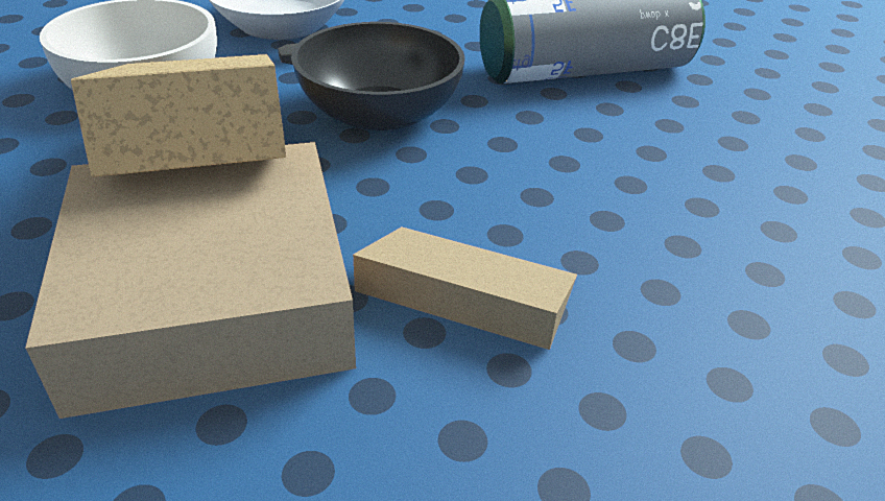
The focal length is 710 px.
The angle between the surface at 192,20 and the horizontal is 85°.
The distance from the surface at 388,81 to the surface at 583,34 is 11.9 cm.
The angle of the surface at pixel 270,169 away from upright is 90°.
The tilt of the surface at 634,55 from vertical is 14°.
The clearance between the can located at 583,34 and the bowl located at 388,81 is 2.8 cm.
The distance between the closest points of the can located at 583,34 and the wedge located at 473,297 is 14.6 cm.
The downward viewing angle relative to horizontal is 39°.
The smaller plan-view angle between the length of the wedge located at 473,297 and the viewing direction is 71°.
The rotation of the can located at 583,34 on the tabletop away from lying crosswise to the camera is 16°.
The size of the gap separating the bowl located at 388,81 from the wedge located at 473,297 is 7.0 cm.
